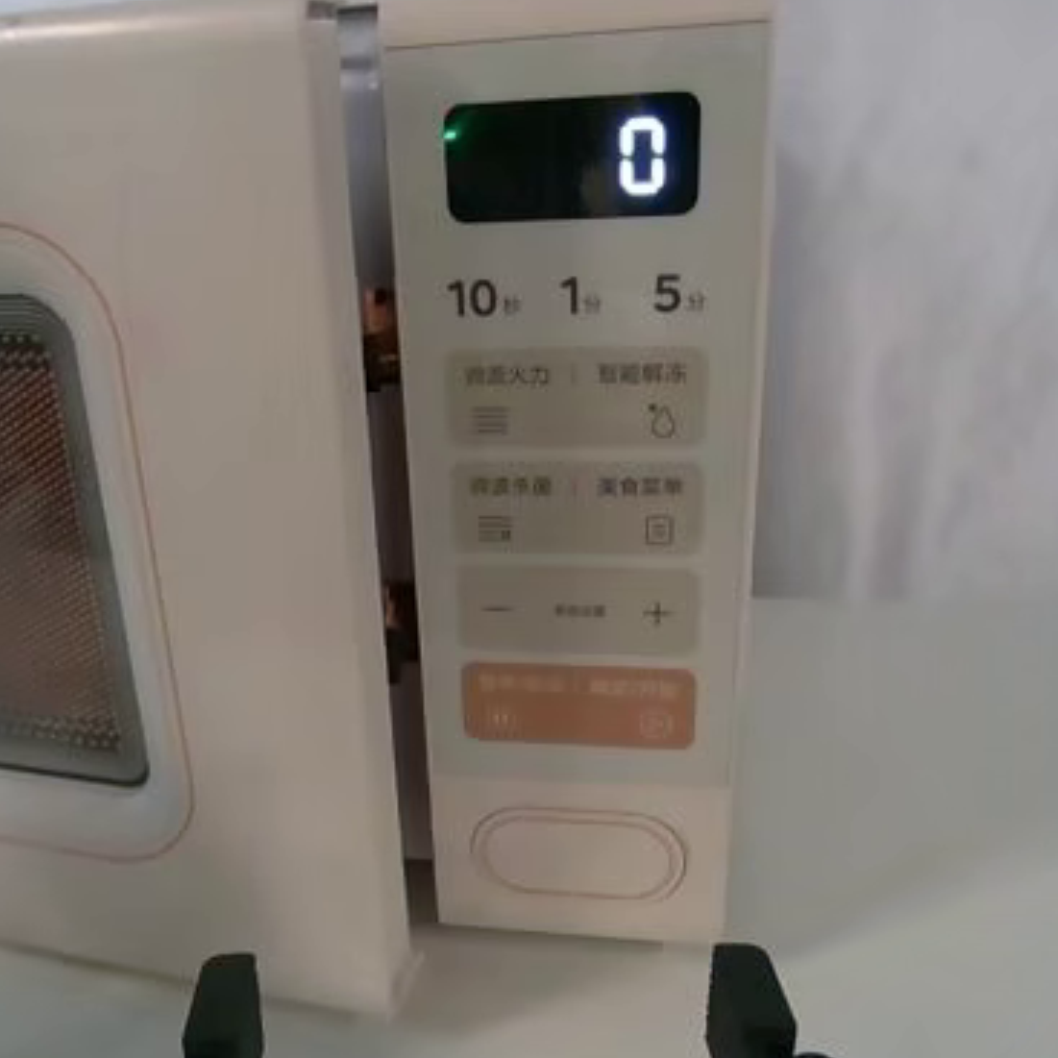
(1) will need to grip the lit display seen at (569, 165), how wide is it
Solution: 2.3 centimetres
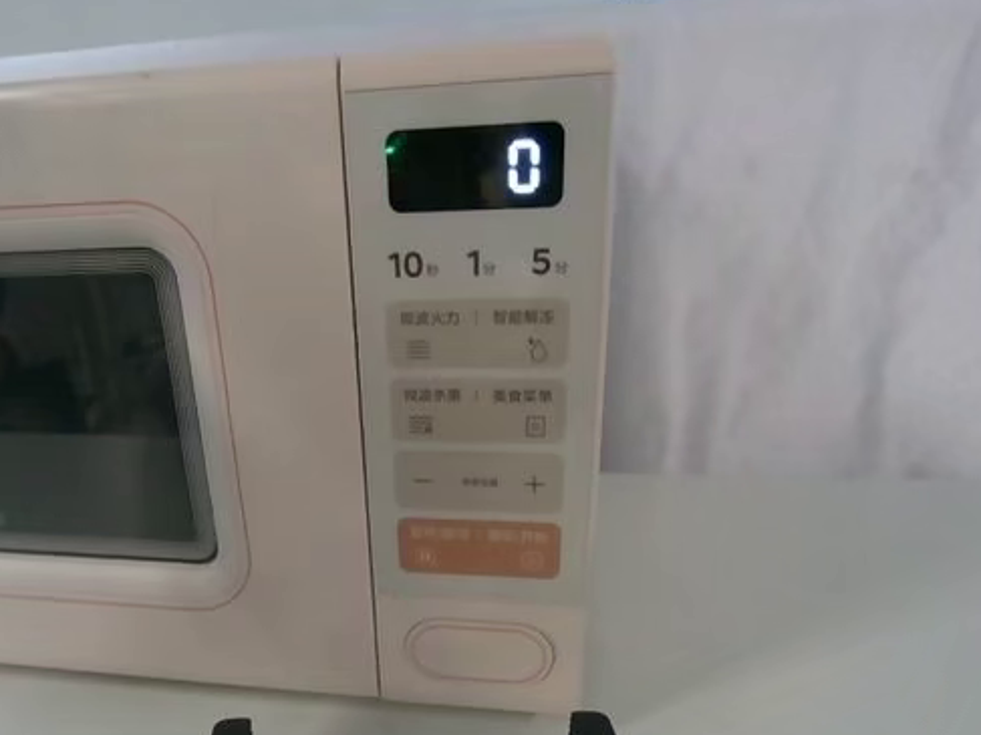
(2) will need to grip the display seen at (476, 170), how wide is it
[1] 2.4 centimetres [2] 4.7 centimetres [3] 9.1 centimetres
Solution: [1]
